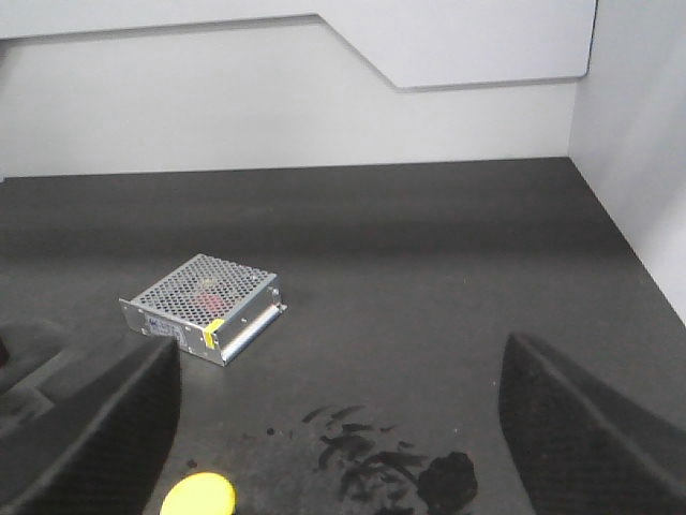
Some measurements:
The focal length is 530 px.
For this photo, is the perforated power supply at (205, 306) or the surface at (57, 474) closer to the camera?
The surface at (57, 474).
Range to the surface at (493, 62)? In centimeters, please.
75.3 cm.
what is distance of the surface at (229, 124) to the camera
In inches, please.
34.3 in.
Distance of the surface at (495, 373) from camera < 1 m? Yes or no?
Yes.
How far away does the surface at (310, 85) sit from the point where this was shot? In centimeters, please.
81.9 cm.
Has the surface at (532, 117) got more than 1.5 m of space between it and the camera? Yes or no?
No.
